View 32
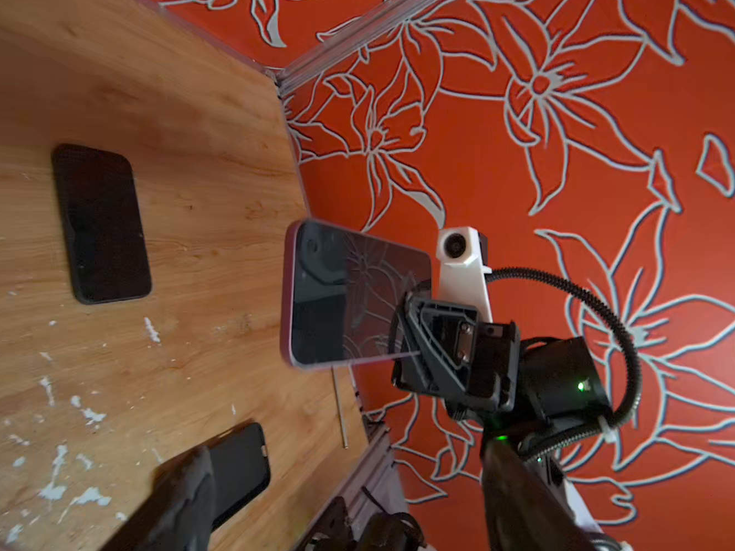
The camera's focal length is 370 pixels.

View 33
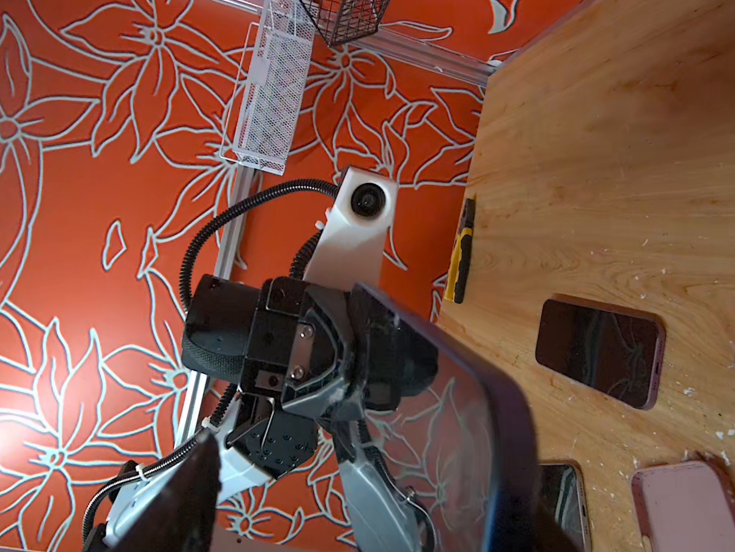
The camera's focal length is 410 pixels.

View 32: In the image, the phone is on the left.
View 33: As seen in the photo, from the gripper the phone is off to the right.
